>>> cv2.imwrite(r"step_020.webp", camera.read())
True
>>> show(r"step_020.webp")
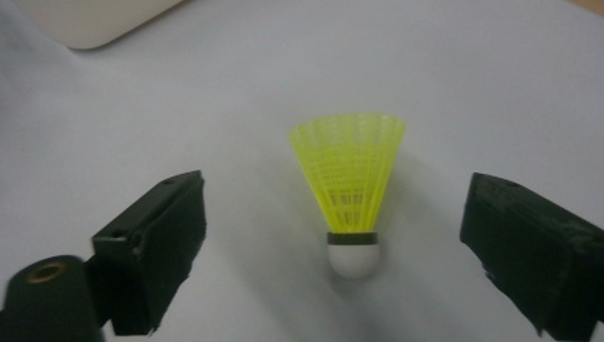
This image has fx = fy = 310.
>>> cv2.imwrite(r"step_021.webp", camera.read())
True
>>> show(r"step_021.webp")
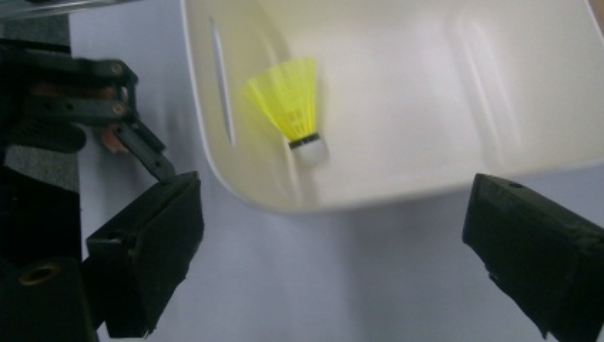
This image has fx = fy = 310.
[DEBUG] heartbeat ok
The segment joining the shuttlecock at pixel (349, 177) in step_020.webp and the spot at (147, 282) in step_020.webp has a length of 11.4 centimeters.
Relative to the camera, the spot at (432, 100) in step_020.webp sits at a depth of 22.7 centimeters.
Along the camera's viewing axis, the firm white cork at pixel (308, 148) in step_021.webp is 25.2 centimeters out.
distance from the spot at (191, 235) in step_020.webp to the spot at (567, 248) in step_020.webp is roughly 8.0 centimeters
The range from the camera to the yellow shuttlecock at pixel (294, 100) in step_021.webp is 25.4 centimeters.
